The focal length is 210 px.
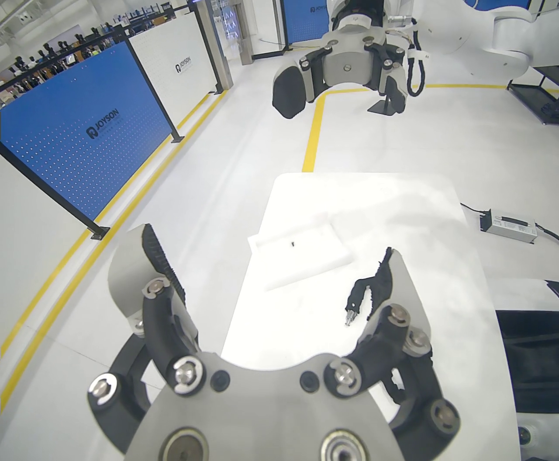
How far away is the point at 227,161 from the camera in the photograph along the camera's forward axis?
2136 mm

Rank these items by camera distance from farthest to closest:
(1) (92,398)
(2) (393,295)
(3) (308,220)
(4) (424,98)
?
(4) (424,98) > (3) (308,220) > (2) (393,295) > (1) (92,398)

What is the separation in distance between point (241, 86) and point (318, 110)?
1793mm

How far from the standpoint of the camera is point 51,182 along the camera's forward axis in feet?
4.732

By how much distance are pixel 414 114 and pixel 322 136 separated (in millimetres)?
983

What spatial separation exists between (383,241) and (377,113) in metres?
2.245

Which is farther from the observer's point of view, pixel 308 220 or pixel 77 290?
pixel 77 290

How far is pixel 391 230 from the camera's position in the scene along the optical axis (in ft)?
1.947

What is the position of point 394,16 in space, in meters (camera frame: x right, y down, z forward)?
(0.148, -0.255, 0.220)

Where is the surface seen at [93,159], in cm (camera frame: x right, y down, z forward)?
(-150.0, -64.4, 172.3)

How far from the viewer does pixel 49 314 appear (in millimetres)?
1403

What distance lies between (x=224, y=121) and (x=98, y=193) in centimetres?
176.2

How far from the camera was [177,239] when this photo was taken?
1.614 meters

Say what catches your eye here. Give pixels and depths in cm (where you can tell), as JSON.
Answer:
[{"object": "shallow white tray", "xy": [305, 263], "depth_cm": 57.4}, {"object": "power brick", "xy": [508, 225]}, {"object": "chain", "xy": [357, 292]}]

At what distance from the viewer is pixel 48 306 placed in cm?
145.6

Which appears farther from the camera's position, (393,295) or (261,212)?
(261,212)

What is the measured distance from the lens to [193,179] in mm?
2066

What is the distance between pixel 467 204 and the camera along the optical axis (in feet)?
4.300
